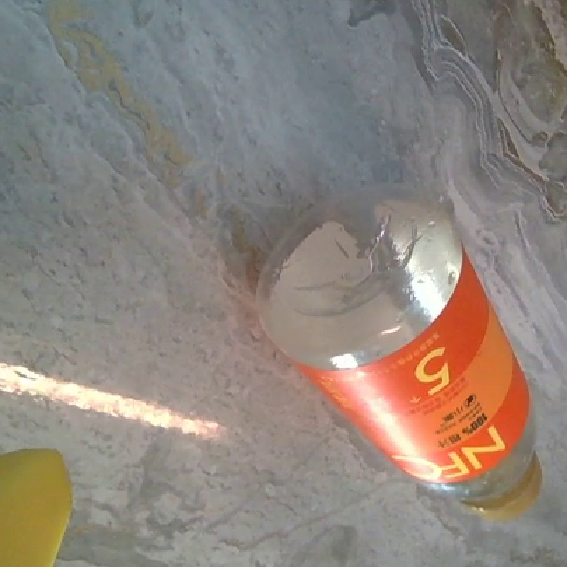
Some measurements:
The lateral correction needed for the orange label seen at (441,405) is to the right.
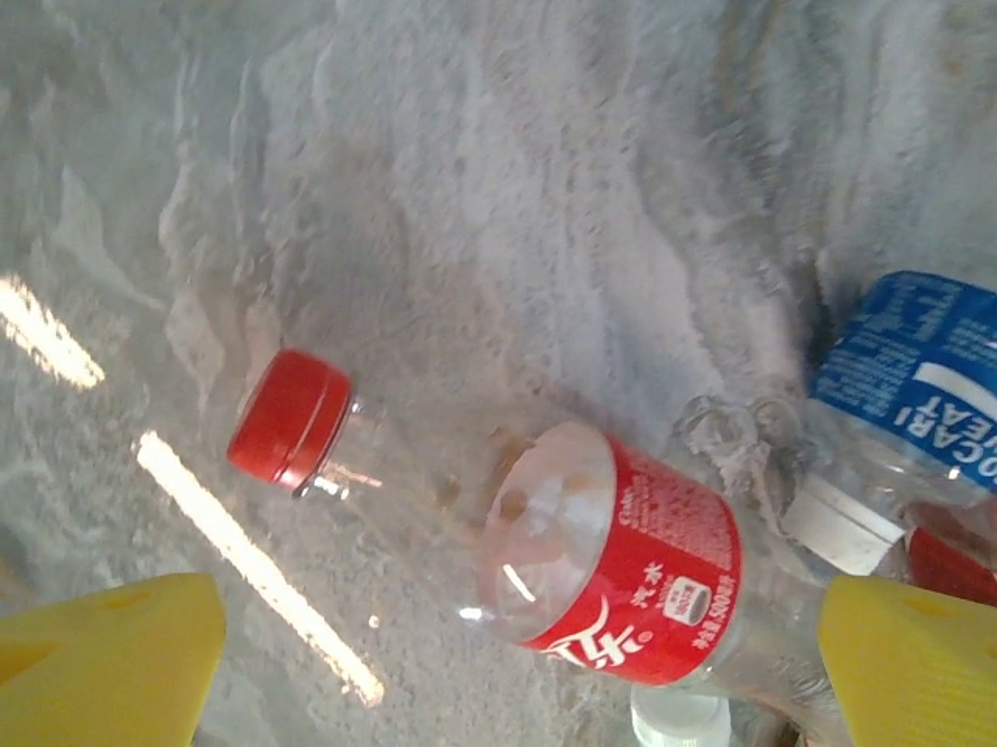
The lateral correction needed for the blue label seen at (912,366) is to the right.
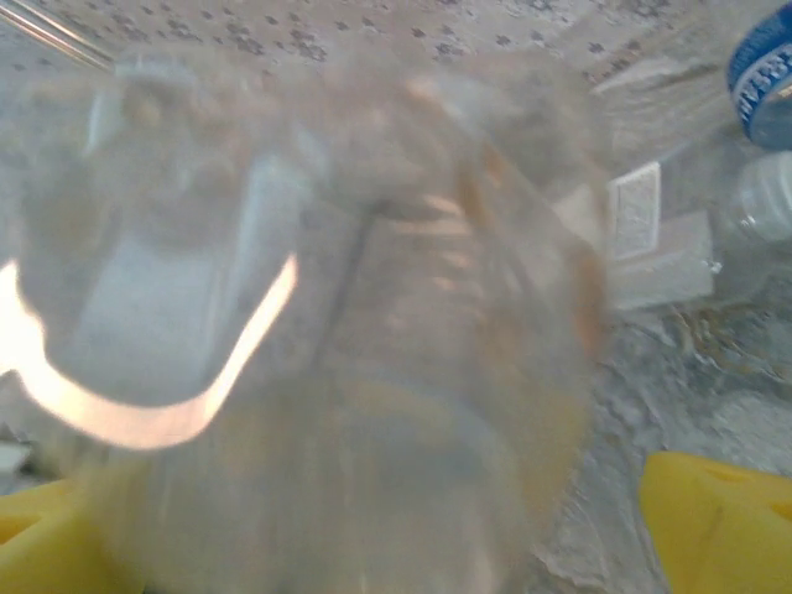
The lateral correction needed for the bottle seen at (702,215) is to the right.
